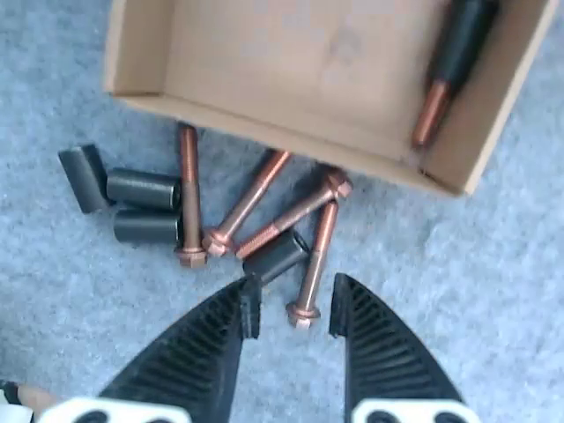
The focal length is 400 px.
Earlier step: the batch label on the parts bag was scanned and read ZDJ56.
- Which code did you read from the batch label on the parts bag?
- The batch label on the parts bag read ZDJ56.
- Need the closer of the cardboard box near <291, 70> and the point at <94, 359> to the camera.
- The cardboard box near <291, 70>.
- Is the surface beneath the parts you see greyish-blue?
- Yes, the surface beneath the parts is greyish-blue.
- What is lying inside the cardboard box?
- A copper-coloured bolt with a black sleeve on it is lying inside the cardboard box.
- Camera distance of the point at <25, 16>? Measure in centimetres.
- 19.5cm.
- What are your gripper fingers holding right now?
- My gripper fingers are open and not holding anything.
